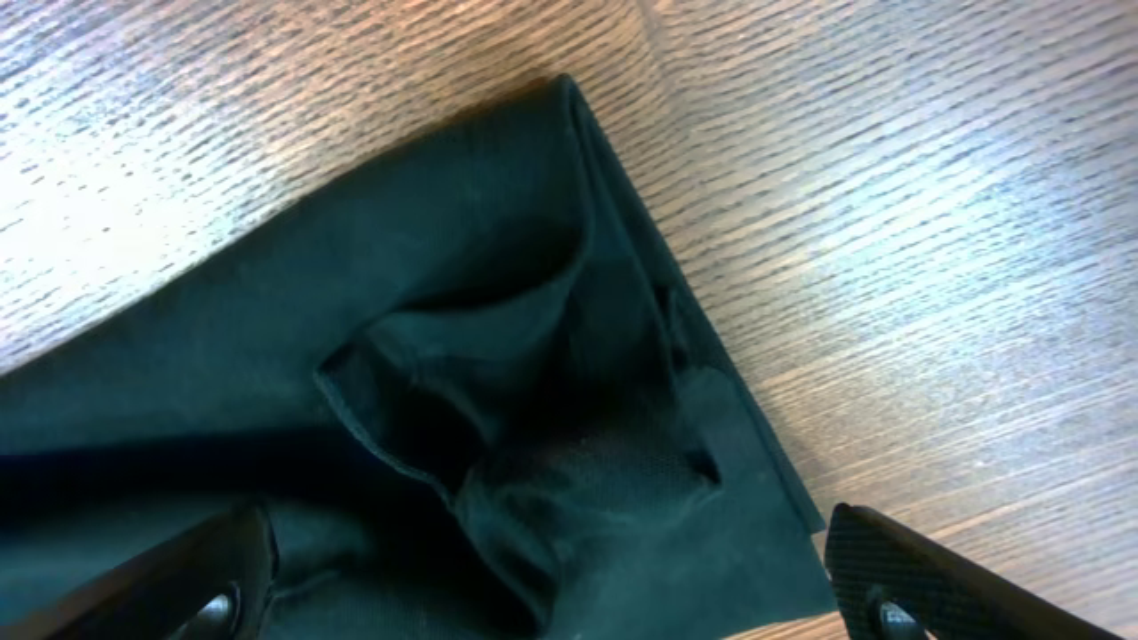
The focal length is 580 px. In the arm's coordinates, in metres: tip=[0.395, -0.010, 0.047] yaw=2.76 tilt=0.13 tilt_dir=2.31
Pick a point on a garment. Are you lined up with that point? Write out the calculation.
Garment: pixel (432, 370)
Where the gripper would land: (538, 361)
Gap right in the image ~ -0.026 m
Gap up in the image ~ -0.001 m
Image right, in the arm's axes = (cos(yaw), sin(yaw)) = (cos(2.76), sin(2.76)) = (-0.928, 0.372)
Image up, in the arm's axes = (-sin(yaw), cos(yaw)) = (-0.372, -0.928)
Move = gap right * image right + gap up * image up = -0.026 * (-0.928, 0.372) + (-0.001) * (-0.372, -0.928) = (0.025, -0.009) m
Target = tip + move = (0.395, -0.010) + (0.025, -0.009) = (0.420, -0.019) m
Distance to move = sqrt(0.025**2 + (-0.009)**2) = 0.027 m
Lined up (within 0.02 m)? 0.027 >= 0.02, so no
